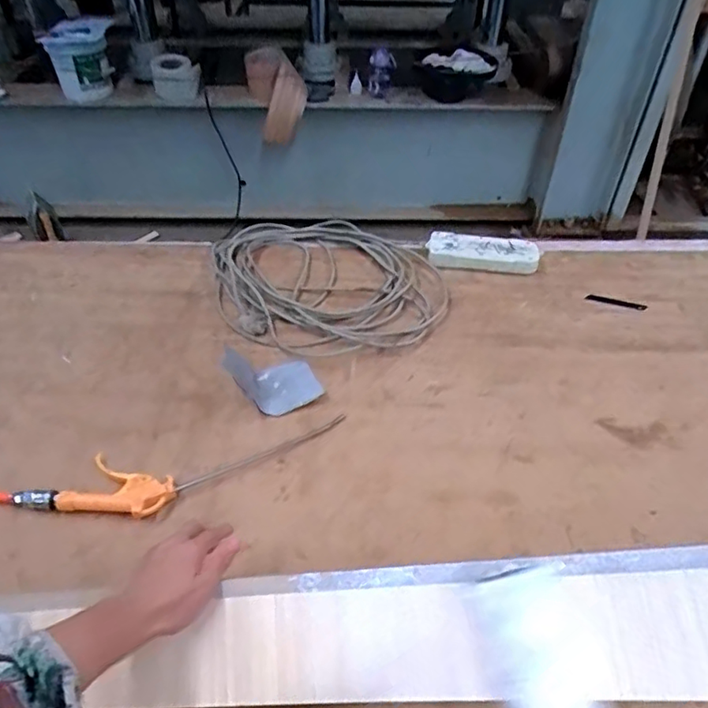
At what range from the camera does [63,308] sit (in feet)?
3.175

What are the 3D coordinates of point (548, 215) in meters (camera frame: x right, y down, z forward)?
(0.794, -0.568, 2.346)

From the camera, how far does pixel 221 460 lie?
2.446 feet

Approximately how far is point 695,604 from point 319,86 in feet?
7.014

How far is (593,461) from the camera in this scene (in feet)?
2.453

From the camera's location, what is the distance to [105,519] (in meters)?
0.692

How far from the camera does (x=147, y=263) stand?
1.046 meters

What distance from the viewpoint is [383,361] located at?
0.881 meters

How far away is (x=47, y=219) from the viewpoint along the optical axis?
246.3cm

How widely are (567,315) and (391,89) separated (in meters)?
1.565

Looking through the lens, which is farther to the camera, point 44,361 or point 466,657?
point 44,361

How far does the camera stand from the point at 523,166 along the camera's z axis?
240.3 cm

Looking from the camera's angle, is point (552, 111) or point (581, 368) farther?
point (552, 111)

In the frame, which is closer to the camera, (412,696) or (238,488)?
(412,696)

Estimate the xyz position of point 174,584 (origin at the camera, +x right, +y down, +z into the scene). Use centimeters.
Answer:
(-15.3, 19.7, 49.0)

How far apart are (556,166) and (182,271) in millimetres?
1722

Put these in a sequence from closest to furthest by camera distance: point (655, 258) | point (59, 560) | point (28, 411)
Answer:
point (59, 560) < point (28, 411) < point (655, 258)

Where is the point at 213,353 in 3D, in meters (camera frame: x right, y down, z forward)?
(-0.218, -0.001, 0.891)

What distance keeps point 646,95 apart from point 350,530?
2.086 metres

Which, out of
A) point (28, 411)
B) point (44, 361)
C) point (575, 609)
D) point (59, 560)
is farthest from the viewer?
point (44, 361)

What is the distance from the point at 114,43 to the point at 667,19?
2034mm

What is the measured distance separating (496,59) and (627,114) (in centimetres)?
52.8

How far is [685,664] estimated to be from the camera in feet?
1.318
